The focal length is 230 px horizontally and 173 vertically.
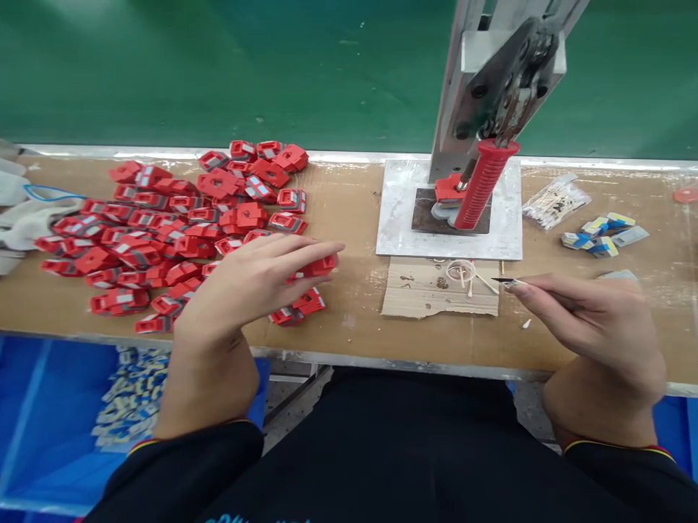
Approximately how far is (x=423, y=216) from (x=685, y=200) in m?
0.382

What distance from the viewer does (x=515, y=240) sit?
0.271m

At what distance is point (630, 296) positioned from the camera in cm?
10.9

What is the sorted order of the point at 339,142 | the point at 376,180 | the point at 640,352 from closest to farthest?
the point at 640,352 → the point at 376,180 → the point at 339,142

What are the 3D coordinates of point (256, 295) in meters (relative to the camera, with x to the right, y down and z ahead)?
(-0.072, 0.037, 0.204)

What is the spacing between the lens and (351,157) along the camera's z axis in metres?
0.377

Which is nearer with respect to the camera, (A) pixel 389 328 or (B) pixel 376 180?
(A) pixel 389 328

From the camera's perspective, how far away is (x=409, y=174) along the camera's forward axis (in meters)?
0.330

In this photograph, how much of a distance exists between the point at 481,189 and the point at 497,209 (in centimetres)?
18.3

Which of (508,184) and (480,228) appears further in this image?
(508,184)

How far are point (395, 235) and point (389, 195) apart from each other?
82mm

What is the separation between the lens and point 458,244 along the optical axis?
0.947 feet

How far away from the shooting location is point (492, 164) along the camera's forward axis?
0.419 ft

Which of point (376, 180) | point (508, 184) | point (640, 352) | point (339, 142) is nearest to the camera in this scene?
point (640, 352)

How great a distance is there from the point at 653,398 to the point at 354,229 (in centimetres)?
38.1

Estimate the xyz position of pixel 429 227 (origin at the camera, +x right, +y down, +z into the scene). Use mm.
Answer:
(106, -60, 283)

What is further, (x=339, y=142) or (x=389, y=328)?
(x=339, y=142)

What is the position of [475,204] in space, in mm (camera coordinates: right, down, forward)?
(96, -58, 158)

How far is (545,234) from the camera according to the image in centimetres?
27.6

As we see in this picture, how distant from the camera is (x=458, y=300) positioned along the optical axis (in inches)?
11.35

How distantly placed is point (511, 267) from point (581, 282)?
171mm

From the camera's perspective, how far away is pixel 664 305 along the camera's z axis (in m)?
0.224

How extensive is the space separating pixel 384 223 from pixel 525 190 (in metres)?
0.222
